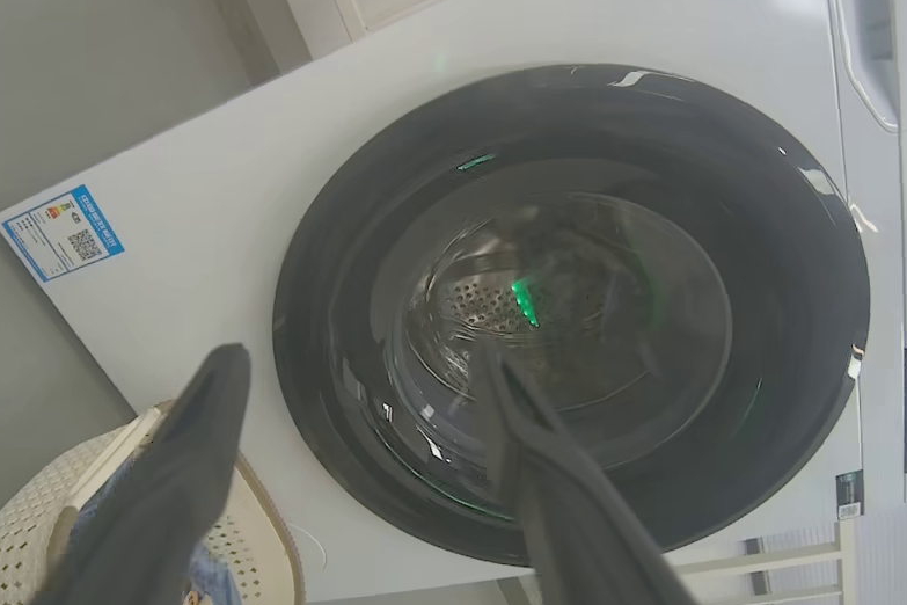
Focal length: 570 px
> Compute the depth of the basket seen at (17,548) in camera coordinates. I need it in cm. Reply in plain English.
Its depth is about 41.9 cm.
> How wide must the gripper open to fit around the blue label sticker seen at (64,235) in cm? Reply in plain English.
Maybe 6.4 cm.
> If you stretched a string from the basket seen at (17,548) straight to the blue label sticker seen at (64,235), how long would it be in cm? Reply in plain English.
I'd say 26.0 cm.
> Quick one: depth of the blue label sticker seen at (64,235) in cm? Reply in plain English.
51.2 cm.
